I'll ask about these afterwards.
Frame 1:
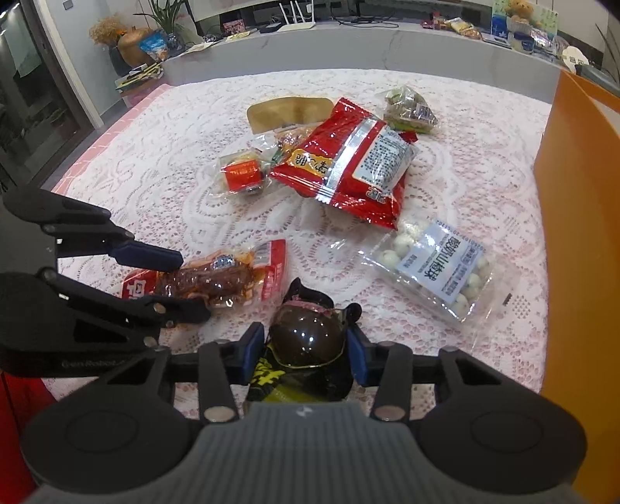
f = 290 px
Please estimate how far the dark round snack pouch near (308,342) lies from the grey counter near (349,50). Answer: 1488 mm
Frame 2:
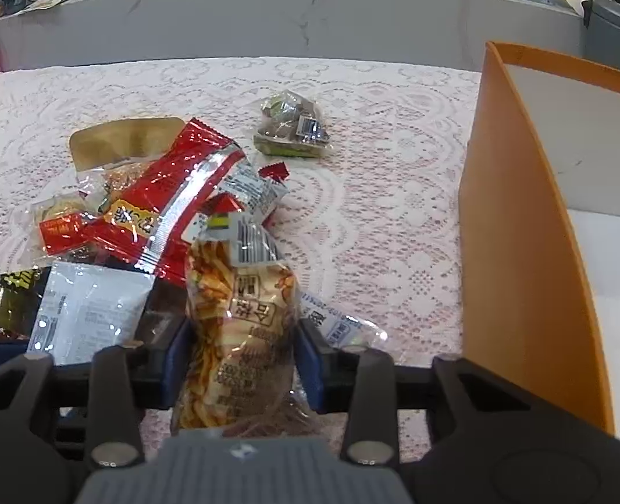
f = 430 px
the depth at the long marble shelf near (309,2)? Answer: 1277 mm
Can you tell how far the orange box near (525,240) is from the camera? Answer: 145 mm
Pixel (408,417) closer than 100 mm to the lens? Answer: No
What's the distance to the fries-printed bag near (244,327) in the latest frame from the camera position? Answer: 128 mm
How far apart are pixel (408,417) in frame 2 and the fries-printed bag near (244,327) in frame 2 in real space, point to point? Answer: 107 mm
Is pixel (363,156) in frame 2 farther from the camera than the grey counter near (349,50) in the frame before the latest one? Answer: No
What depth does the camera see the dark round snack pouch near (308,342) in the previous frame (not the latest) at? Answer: 128 mm
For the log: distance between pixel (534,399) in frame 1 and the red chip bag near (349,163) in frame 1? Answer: 170 mm
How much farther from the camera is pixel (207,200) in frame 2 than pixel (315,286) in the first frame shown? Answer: 40 mm
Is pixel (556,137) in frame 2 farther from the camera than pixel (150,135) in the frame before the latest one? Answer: No
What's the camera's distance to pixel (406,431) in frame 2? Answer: 187 mm
